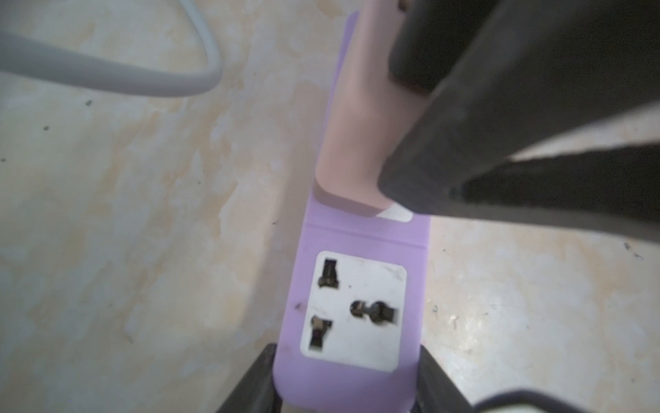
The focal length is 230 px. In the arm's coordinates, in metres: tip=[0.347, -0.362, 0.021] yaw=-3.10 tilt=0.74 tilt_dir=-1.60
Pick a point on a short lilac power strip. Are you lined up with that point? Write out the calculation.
Short lilac power strip: pixel (367, 383)
Where the gripper would land, going straight down: (334, 342)
Error right in the picture ≈ 0.008 m
Error up in the picture ≈ -0.004 m
Picture right, in the arm's axes = (cos(yaw), sin(yaw)) = (cos(-3.10), sin(-3.10)) = (-0.999, -0.042)
Picture up, in the arm's axes = (-sin(yaw), cos(yaw)) = (0.042, -0.999)
Move = error right × picture right + error up × picture up = 0.008 × (-0.999, -0.042) + (-0.004) × (0.042, -0.999) = (-0.008, 0.004) m
New position = tip + move = (0.347, -0.362) + (-0.008, 0.004) = (0.339, -0.358) m
Distance to move = √((-0.008)² + 0.004²) = 0.009 m
Lined up (within 0.02 m)? 0.009 < 0.02, so yes
